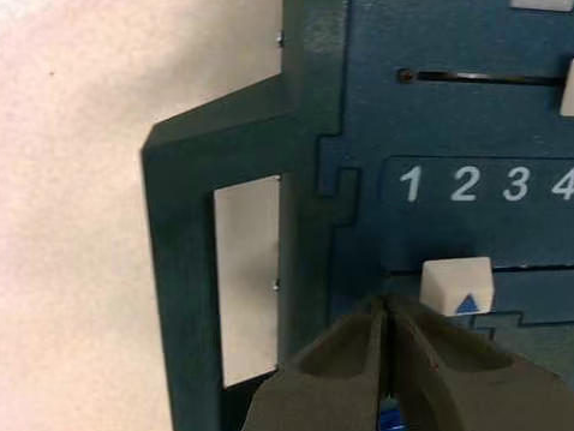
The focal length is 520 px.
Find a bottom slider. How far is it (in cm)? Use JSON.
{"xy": [458, 287], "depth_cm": 14.0}
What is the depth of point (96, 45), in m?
0.188
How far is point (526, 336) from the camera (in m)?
0.171
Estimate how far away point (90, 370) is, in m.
0.254
